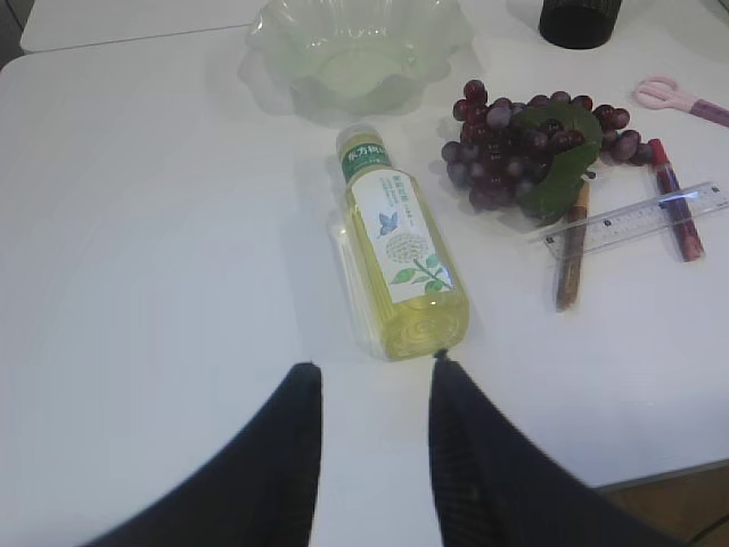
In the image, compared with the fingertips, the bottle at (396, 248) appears higher.
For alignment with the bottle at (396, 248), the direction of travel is right.
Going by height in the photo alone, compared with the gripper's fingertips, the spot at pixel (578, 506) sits lower.
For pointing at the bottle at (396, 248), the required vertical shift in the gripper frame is down.
